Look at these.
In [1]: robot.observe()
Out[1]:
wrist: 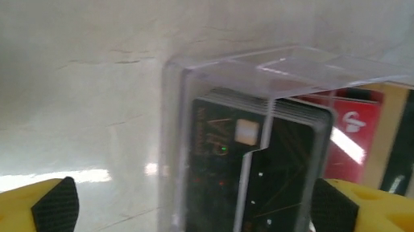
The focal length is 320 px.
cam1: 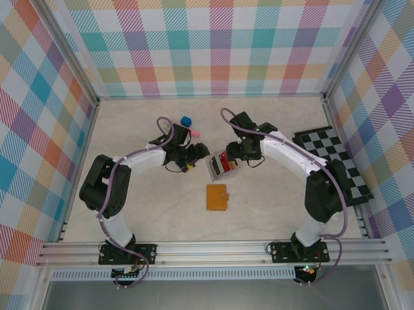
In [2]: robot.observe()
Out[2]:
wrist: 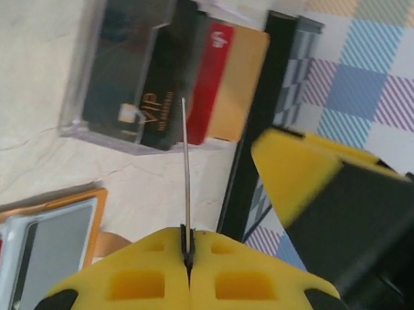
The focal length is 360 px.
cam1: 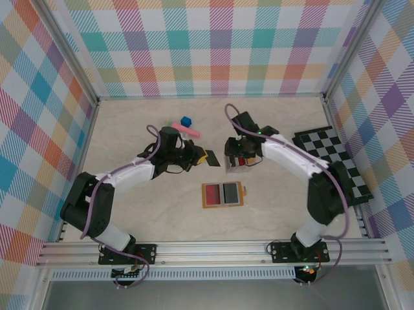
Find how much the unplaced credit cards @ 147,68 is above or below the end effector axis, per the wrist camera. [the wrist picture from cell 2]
In the wrist view, the vertical jog that puts the tool tip in line with the unplaced credit cards @ 147,68 is 0.4 cm up.
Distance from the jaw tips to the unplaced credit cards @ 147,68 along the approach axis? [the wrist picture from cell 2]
Along where the gripper points, the separation between its tips and the unplaced credit cards @ 147,68 is 13.3 cm.
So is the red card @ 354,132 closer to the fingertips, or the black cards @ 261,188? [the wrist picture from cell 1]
Measured against the red card @ 354,132 and the black cards @ 261,188, the gripper tips sit closer to the black cards.
